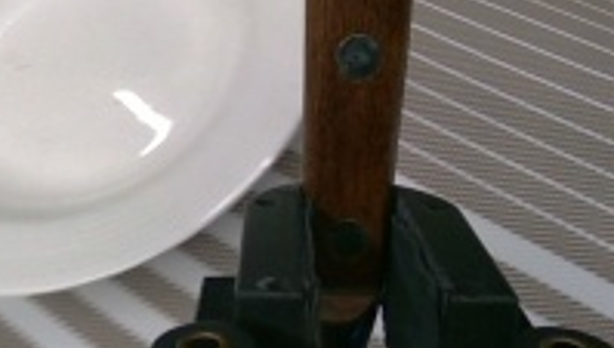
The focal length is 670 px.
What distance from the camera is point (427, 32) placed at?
28.4 centimetres

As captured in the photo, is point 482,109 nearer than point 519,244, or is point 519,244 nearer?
point 519,244

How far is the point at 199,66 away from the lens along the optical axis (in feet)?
0.90

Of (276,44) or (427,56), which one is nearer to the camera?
(276,44)

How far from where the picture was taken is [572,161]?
0.25 meters

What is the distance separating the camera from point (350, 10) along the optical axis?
7.7 centimetres

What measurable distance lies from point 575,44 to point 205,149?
6.12 inches

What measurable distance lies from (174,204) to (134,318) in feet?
0.16

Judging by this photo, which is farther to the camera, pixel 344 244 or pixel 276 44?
pixel 276 44

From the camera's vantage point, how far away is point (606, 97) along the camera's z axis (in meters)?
0.26

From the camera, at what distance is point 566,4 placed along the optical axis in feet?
0.95

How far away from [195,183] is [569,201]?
13.3 centimetres

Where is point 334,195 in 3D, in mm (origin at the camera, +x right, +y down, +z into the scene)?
(3, 3, 86)

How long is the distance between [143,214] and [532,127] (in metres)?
0.15

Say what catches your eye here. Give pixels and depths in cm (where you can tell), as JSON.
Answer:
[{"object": "striped placemat", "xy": [581, 66], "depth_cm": 27.0}, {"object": "white plate", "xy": [32, 66], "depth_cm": 28.6}, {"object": "brown wooden handle", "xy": [362, 20]}]

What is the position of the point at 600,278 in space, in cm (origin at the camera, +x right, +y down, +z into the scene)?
(9.9, 3.6, 23.0)

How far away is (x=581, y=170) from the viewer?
0.817 feet

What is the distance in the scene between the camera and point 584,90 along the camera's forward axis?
0.867 feet
